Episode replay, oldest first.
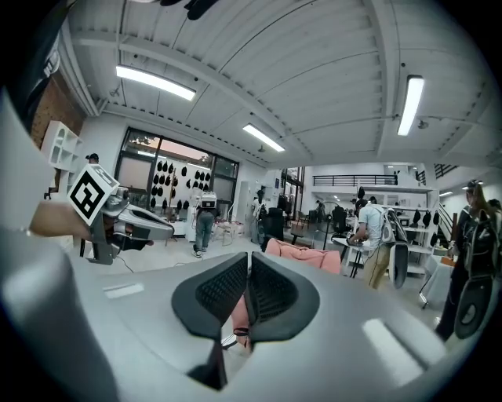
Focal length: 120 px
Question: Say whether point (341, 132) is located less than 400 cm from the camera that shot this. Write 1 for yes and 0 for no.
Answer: 1

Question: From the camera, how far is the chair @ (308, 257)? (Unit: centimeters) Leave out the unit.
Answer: 89

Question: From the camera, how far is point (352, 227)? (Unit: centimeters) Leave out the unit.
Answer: 318

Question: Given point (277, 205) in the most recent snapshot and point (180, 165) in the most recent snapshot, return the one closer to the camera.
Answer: point (180, 165) in the most recent snapshot

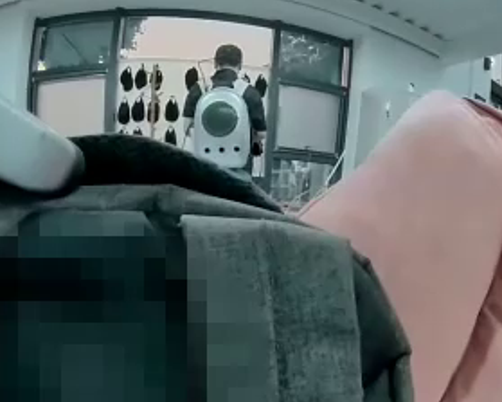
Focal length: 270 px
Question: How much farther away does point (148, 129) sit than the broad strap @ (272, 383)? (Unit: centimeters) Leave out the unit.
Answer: 299

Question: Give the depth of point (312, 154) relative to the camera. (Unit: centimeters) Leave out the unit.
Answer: 346

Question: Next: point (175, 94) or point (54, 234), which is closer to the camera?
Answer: point (54, 234)

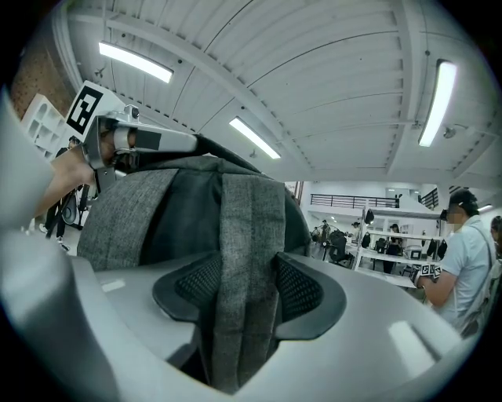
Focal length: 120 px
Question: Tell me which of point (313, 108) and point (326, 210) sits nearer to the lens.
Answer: point (313, 108)

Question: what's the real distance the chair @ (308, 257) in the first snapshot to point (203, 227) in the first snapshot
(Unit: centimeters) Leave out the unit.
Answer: 191

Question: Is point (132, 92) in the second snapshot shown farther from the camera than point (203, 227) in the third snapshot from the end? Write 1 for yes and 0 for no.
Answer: 1

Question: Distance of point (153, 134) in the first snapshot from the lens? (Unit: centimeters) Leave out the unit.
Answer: 249

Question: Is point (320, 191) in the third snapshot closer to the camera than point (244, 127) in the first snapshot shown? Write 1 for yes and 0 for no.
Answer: 0

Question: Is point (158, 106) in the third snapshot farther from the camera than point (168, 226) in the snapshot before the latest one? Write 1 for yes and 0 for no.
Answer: 1

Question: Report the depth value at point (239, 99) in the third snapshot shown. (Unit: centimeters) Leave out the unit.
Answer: 137

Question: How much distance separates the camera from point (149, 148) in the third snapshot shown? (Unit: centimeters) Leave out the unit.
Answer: 10

